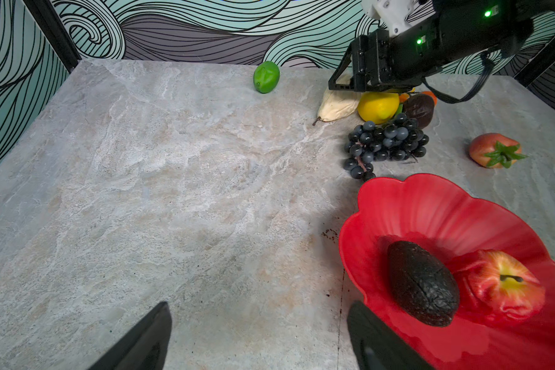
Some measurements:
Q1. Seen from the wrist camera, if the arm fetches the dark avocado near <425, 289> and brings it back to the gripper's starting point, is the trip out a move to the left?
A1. No

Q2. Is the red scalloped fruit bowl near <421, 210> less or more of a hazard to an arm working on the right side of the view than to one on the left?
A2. More

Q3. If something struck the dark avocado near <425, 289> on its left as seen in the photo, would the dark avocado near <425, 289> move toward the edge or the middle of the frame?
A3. The edge

